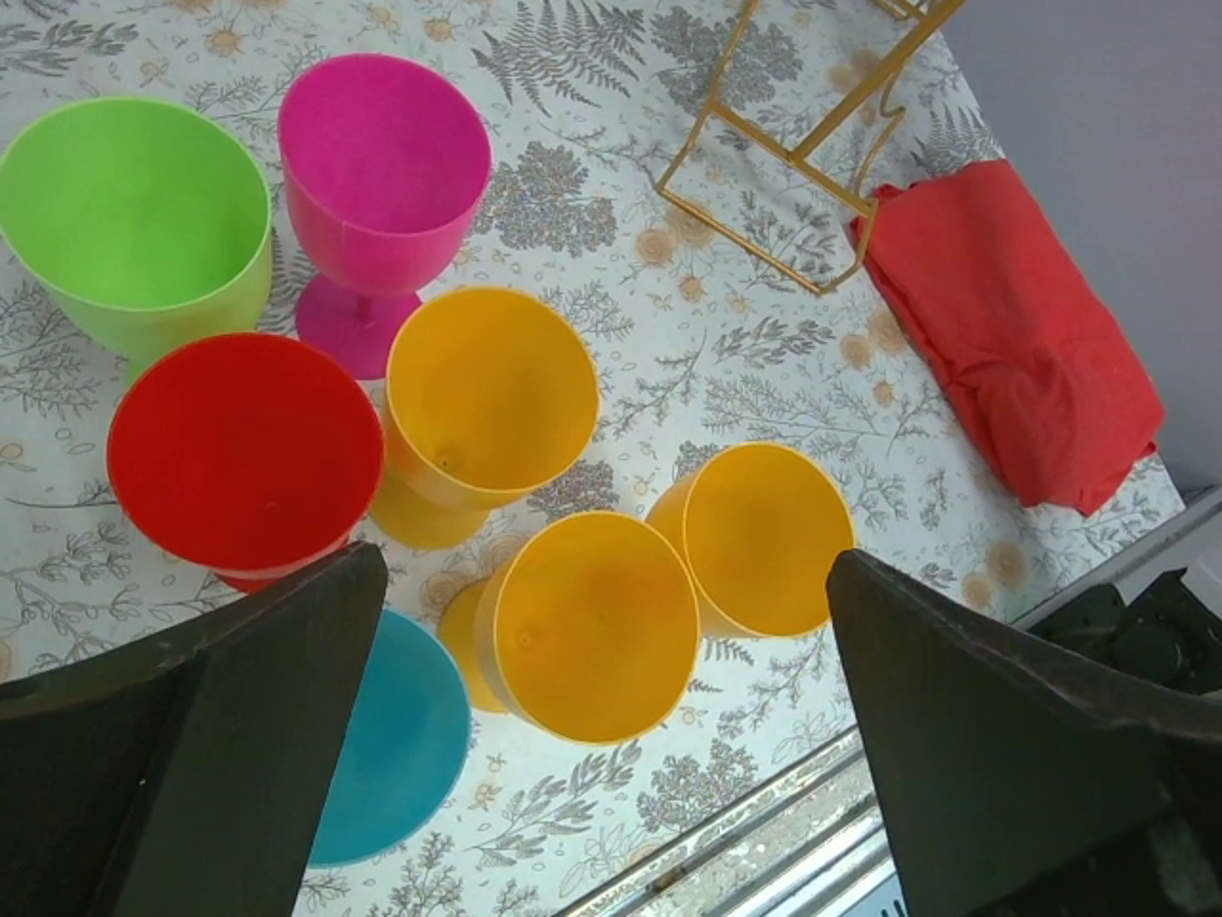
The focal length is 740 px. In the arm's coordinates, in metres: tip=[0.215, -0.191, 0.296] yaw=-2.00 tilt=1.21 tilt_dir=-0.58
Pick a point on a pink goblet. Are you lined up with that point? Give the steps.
Pink goblet: pixel (384, 144)
Spot straight below the gripper: (413, 649)
Gap right in the image: about -0.046 m
Gap up in the image: about 0.216 m
Image right, in the arm's axes = (cos(yaw), sin(yaw)) = (cos(-2.00), sin(-2.00)) = (-0.416, -0.909)
Image up, in the arm's axes = (-sin(yaw), cos(yaw)) = (0.909, -0.416)
Move = gap right * image right + gap up * image up = -0.046 * (-0.416, -0.909) + 0.216 * (0.909, -0.416) = (0.215, -0.048) m
Target = tip + move = (0.215, -0.191) + (0.215, -0.048) = (0.430, -0.239) m
Length of the move = sqrt(0.215^2 + (-0.048)^2) = 0.220 m
Lined up (within 0.02 m)? 0.220 >= 0.02, so no
